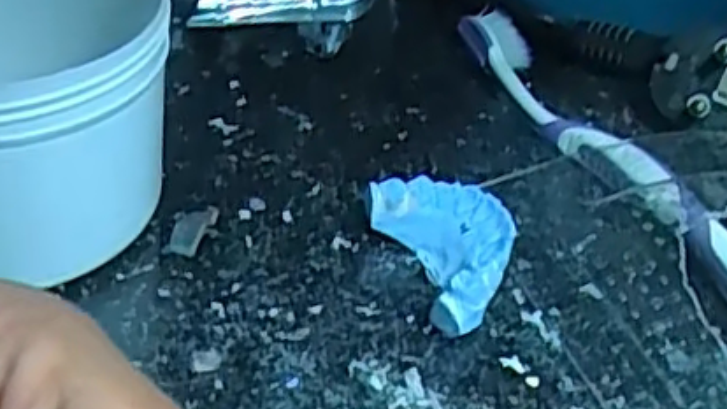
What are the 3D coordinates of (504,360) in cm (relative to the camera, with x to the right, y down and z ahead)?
(3.4, 3.8, 24.6)

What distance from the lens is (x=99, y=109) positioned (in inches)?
8.59

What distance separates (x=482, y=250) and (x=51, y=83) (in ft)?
0.37

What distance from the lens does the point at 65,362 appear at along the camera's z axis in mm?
111

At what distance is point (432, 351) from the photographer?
0.806ft

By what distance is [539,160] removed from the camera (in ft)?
1.02

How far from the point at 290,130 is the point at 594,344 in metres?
0.12

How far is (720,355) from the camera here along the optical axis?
24.9cm

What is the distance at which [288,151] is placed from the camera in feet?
1.00

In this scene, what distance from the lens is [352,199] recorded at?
289 mm

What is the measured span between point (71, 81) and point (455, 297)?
104 millimetres

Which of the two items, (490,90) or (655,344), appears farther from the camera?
(490,90)

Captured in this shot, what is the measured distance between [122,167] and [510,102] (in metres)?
0.15

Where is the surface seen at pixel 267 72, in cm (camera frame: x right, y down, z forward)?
(-3.3, -4.5, 33.9)

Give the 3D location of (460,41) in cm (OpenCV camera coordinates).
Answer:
(3.5, -6.0, 36.7)

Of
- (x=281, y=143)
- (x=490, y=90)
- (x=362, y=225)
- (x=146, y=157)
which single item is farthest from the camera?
(x=490, y=90)

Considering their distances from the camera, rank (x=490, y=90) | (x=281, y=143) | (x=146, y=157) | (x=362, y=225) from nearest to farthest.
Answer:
1. (x=146, y=157)
2. (x=362, y=225)
3. (x=281, y=143)
4. (x=490, y=90)

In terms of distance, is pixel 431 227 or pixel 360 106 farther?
pixel 360 106

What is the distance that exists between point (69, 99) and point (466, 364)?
0.11 m

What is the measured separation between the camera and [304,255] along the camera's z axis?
26.8cm

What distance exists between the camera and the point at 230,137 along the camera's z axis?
0.30 metres

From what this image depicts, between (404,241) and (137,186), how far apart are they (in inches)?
2.86

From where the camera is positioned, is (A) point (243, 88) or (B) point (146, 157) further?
(A) point (243, 88)
